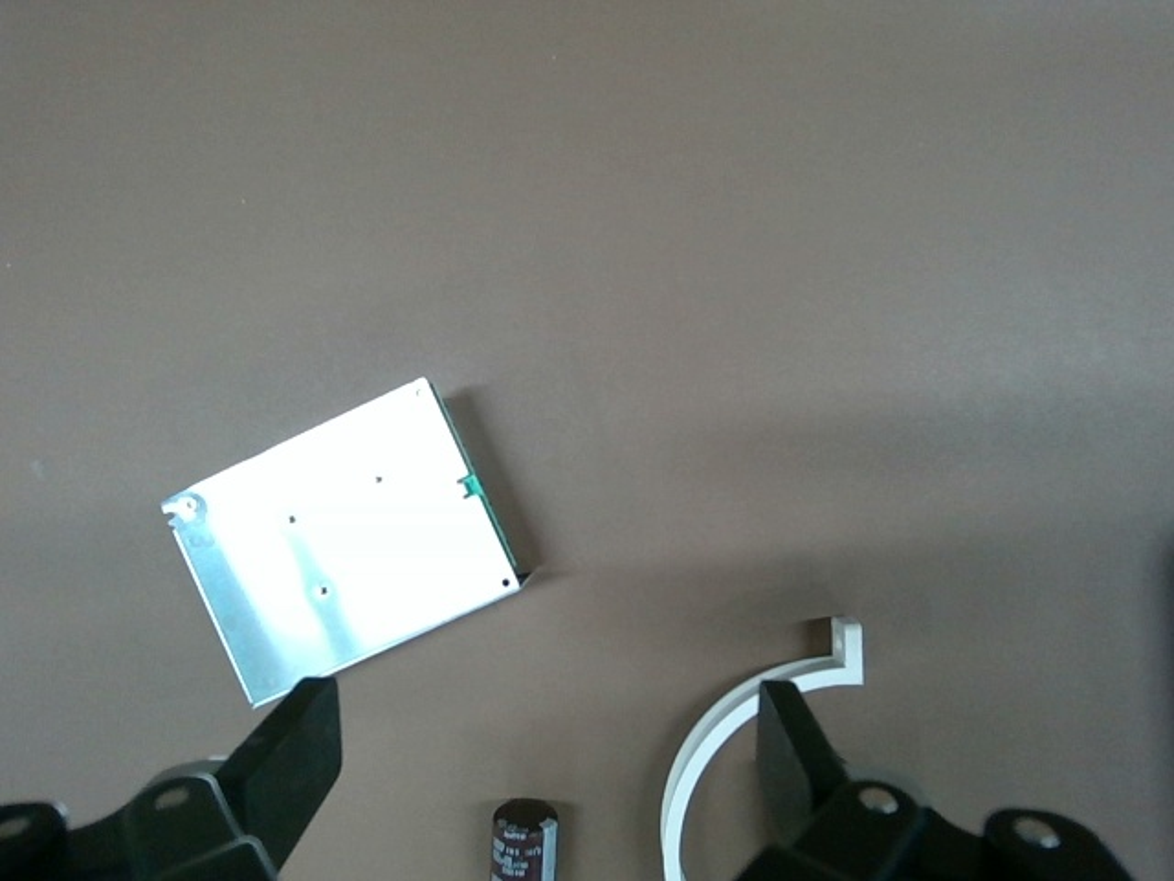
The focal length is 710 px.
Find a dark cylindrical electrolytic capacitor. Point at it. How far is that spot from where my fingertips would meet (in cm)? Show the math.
Where the fingertips would meet: at (548, 717), depth ≈ 16.4 cm
Dark cylindrical electrolytic capacitor: at (523, 821), depth ≈ 31.7 cm
Ahead = object depth - fingertip depth = 31.7 - 16.4 = 15.3 cm
Right of the fingertips ≈ -2.1 cm
Down from the fingertips ≈ 10.5 cm
Distance = √(ahead² + right² + down²) = √(15.3² + (-2.1)² + 10.5²) = 18.7 cm
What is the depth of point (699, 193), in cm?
33.1
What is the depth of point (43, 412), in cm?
34.8
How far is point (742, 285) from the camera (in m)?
0.330
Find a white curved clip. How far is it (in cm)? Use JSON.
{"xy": [841, 669], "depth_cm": 30.4}
